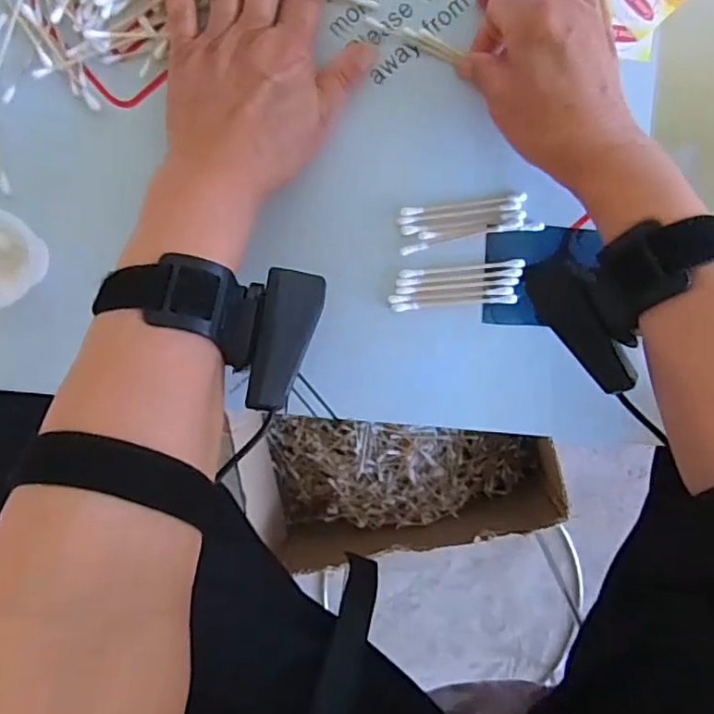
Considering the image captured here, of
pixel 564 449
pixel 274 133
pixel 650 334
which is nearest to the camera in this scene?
pixel 650 334

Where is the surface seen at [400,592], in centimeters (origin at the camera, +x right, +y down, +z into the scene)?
(6.2, 31.3, 86.1)

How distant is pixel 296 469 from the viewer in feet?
2.670

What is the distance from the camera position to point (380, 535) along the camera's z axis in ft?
2.428

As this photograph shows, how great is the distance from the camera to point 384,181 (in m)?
0.353

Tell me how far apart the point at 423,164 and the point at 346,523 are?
21.60 inches

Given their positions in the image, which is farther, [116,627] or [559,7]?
[559,7]

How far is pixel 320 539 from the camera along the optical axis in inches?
30.21

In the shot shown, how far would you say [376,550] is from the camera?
0.722 metres

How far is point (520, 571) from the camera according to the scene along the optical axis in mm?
852

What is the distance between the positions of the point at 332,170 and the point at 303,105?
0.046m

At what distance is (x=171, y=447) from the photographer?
25.7cm

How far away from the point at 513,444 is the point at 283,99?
0.572 meters

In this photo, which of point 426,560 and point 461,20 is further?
point 426,560

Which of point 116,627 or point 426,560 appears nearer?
point 116,627

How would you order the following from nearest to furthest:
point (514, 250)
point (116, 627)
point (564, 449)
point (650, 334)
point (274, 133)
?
point (116, 627) → point (650, 334) → point (274, 133) → point (514, 250) → point (564, 449)

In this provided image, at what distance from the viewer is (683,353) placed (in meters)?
0.247

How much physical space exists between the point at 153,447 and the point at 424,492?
0.537m

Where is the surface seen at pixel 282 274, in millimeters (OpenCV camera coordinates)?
(-37, -42, 303)

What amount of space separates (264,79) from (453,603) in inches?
29.83

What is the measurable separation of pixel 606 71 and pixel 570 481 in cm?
65.6

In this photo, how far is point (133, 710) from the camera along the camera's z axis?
0.216 metres

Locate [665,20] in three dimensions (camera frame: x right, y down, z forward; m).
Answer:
(0.180, -0.196, 0.325)
